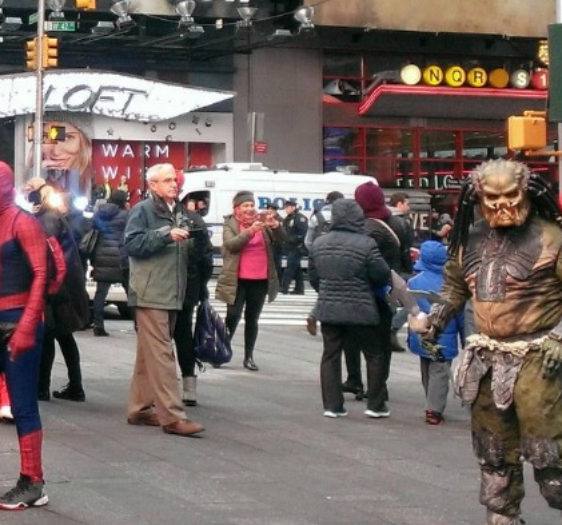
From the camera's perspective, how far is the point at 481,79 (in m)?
45.2

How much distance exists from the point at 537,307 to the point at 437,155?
3836cm

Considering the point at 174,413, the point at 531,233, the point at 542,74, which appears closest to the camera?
the point at 531,233

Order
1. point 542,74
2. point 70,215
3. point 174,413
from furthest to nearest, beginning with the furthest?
point 542,74 → point 70,215 → point 174,413

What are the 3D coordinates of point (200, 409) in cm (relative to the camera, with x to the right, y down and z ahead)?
(-63, 115, 1237)

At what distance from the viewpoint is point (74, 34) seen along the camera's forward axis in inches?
1581

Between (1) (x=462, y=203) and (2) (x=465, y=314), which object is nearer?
(1) (x=462, y=203)

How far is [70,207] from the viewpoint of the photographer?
15.5 metres

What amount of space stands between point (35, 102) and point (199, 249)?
92.9 feet

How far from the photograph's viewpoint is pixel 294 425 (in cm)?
1160

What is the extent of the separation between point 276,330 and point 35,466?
1260 cm

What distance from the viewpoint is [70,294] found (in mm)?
12203

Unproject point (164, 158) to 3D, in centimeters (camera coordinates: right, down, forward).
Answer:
(-308, -276, 4206)

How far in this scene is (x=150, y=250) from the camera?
35.5ft

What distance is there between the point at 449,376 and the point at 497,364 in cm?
483

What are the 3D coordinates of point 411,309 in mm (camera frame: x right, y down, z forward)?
(719, 257, 8700)

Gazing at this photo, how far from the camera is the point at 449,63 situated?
149 ft

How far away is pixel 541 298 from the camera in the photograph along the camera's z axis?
721cm

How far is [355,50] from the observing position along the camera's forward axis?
43926 mm

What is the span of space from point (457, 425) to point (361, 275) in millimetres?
1337

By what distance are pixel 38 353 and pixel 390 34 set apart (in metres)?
36.6

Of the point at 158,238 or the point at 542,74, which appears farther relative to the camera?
the point at 542,74

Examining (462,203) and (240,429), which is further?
(240,429)
